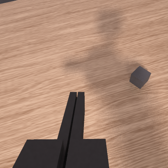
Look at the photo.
(1) What's the range from the camera to the block located at (139, 77), in inches? Format: JSON
Solution: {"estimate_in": 10.4}
(2) Measure how far the block located at (139, 77) and the point at (95, 10) are from each other. [inches] Format: JSON
Solution: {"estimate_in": 9.8}
(3) Estimate how far the point at (105, 115) lies from the point at (80, 74) in the physical scene. [inches] Format: JSON
Solution: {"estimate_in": 3.9}
